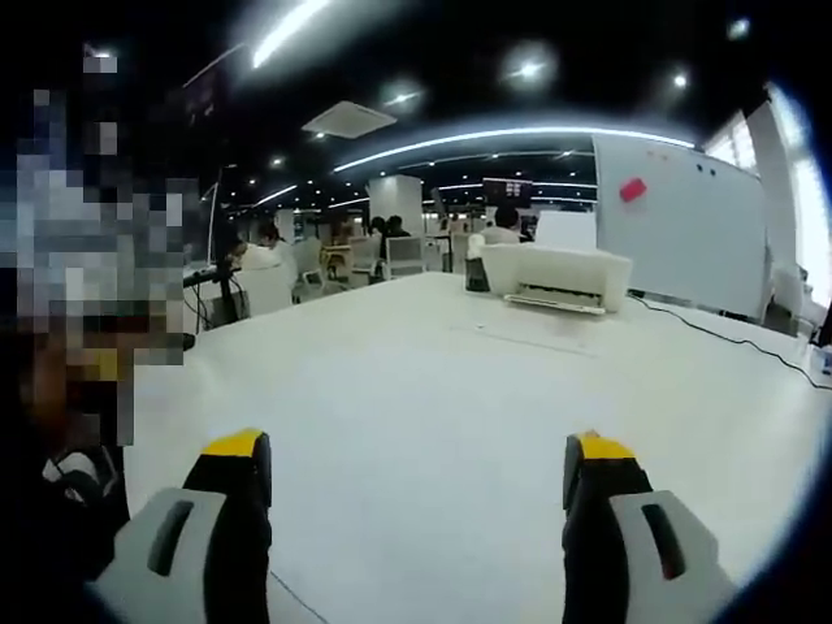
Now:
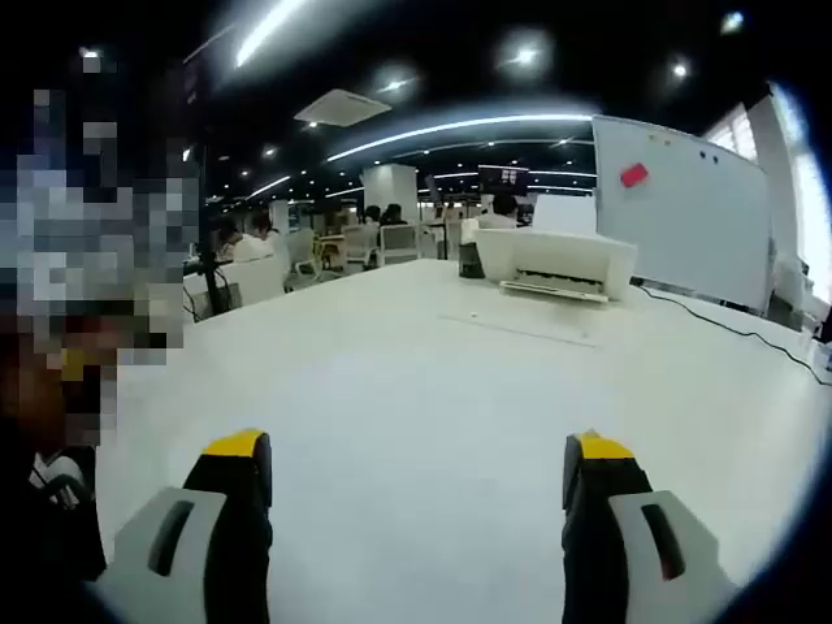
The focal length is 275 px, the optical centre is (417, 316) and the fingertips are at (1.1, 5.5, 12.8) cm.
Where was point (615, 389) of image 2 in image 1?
[608, 392]
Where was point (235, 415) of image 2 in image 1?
[245, 416]
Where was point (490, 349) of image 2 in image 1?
[496, 357]
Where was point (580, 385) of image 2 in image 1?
[577, 389]
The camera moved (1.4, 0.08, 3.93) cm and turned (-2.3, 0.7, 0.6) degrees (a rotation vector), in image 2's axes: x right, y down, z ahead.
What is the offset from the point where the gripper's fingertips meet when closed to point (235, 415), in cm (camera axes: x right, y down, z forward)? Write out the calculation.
Match in image 1: (245, 416)
Lens distortion: too large to triangulate
Depth ≈ 22.2 cm
Right of the camera ≈ -18.6 cm
Down from the camera ≈ 10.2 cm
From the fingertips = (right, down, depth) − fingertips = (-18.6, 10.2, 22.2) − (1.1, 5.5, 12.8) = (-19.7, 4.7, 9.4) cm
Between the fingers? no
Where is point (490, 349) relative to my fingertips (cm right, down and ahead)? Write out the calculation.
Match in image 1: (496, 357)
Lens distortion: small
Without the rotation = (496, 357) rotated by (2.3, -0.7, -0.6) degrees = (492, 345)
Disparity in y = 345 − 349 = -4 px, too small to triangulate
Depth ≈ 35.7 cm
Right of the camera ≈ 9.8 cm
Down from the camera ≈ 4.4 cm
From the fingertips = (right, down, depth) − fingertips = (9.8, 4.4, 35.7) − (1.1, 5.5, 12.8) = (8.7, -1.1, 22.9) cm
Between the fingers? no
